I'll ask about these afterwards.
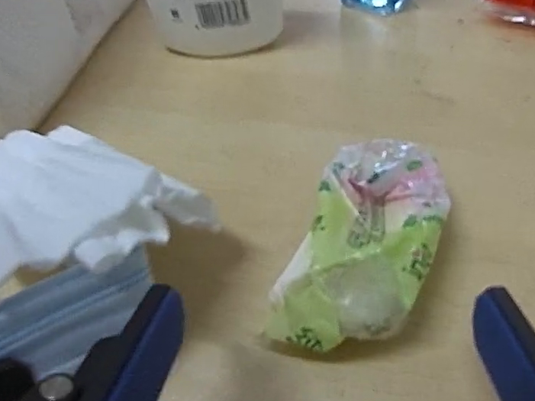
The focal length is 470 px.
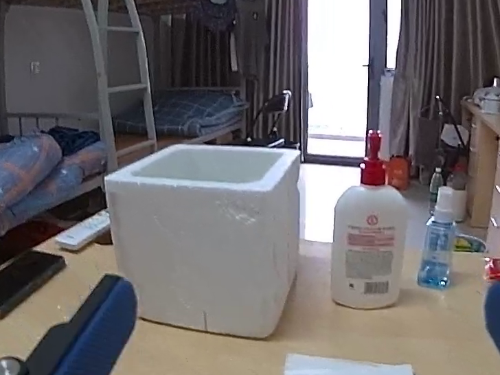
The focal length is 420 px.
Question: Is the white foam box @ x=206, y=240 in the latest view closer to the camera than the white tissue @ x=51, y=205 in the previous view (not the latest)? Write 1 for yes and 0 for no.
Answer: 0

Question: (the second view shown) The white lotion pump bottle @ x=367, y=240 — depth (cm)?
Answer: 43.3 cm

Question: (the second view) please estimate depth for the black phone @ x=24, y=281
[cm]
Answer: 43.1 cm

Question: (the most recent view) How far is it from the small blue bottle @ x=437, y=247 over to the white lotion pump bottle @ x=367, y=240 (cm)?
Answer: 11.3 cm

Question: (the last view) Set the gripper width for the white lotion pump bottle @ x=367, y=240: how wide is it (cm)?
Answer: 7.6 cm

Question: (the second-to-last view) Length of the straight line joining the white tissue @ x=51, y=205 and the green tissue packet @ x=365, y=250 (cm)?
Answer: 9.8 cm

